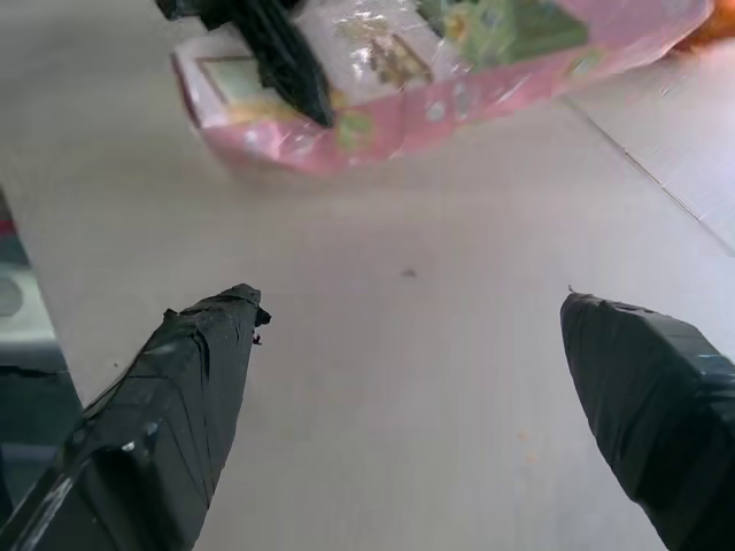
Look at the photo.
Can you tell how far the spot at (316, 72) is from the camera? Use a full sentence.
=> Measured from the camera, the spot at (316, 72) is 0.187 m away.
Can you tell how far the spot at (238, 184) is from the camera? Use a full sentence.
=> Measured from the camera, the spot at (238, 184) is 0.263 m away.
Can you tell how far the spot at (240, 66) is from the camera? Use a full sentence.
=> Measured from the camera, the spot at (240, 66) is 0.191 m away.
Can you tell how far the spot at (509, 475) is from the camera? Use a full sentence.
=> Measured from the camera, the spot at (509, 475) is 0.203 m away.
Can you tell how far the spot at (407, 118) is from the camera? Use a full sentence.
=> Measured from the camera, the spot at (407, 118) is 0.206 m away.
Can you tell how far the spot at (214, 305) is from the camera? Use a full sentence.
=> Measured from the camera, the spot at (214, 305) is 0.089 m away.
